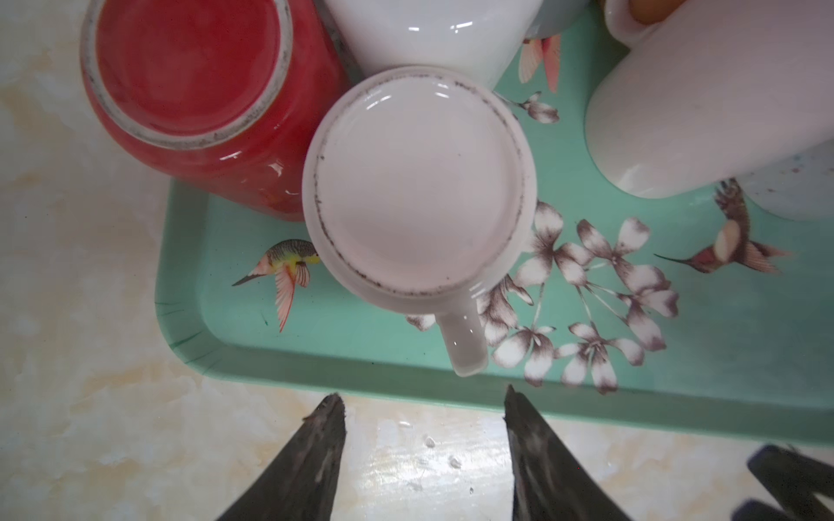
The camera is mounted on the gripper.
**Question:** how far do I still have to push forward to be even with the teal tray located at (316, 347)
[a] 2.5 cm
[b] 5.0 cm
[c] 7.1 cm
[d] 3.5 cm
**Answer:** c

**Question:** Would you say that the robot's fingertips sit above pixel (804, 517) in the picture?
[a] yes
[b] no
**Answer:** a

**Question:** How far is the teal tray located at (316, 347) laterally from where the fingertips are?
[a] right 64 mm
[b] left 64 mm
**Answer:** b

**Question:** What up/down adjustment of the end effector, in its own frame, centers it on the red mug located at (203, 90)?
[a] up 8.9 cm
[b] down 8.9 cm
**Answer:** a

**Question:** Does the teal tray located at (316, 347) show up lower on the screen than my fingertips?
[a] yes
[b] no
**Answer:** b

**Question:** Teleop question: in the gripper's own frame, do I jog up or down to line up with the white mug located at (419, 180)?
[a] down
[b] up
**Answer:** b

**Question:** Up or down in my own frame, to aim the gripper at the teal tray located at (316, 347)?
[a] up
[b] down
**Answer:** b

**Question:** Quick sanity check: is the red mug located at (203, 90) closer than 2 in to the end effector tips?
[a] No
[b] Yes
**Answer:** a

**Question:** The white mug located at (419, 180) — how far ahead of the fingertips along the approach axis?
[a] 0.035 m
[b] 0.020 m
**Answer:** a

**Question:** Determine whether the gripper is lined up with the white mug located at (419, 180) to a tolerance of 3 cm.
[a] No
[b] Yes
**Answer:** a

